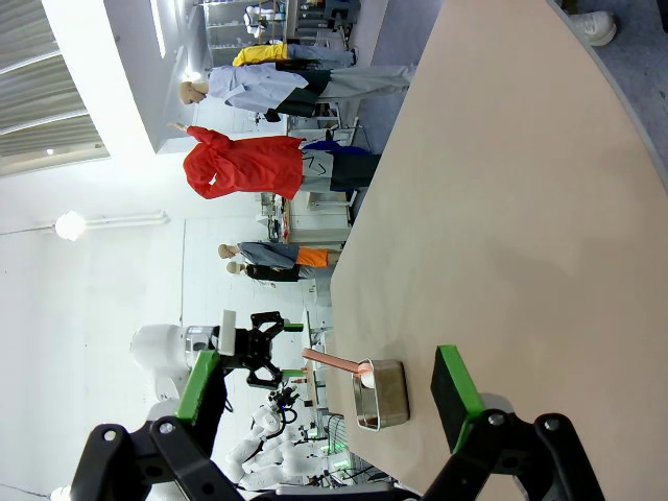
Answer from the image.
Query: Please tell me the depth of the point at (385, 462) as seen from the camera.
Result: 72.2 centimeters
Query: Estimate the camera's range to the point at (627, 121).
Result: 17.6 centimeters
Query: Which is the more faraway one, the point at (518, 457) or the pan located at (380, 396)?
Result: the pan located at (380, 396)
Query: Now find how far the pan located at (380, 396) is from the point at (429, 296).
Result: 18.8 centimeters
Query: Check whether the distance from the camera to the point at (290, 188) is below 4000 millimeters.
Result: yep
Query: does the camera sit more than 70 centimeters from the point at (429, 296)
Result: nope
